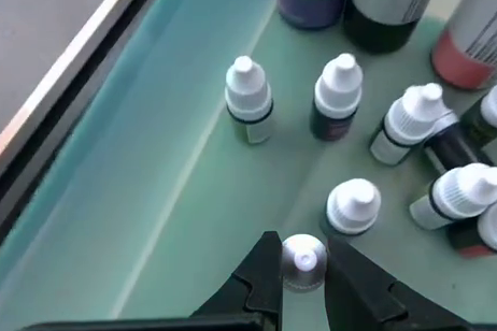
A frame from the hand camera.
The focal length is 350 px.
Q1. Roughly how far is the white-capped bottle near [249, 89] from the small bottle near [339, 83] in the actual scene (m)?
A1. Roughly 0.032 m in a straight line.

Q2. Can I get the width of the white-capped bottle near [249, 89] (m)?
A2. Somewhere near 0.018 m.

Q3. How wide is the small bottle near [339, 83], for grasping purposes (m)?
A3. Around 0.017 m, I'd say.

